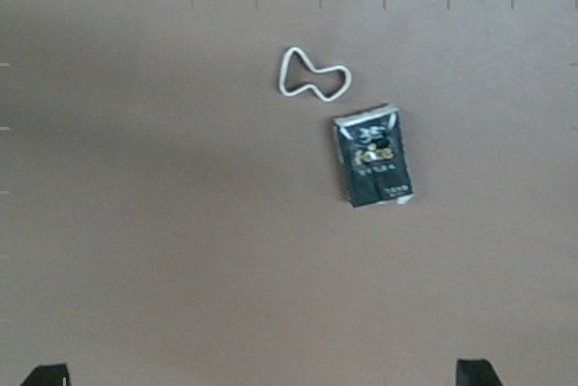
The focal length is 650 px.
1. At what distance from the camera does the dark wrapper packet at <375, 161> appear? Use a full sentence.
Judging by eye, the dark wrapper packet at <375, 161> is 20.6in from the camera.
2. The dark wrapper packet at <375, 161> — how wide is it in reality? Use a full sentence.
In reality, the dark wrapper packet at <375, 161> is 2.0in wide.
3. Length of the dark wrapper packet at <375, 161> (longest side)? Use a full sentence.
Physically, the dark wrapper packet at <375, 161> is about 2.9in in length.
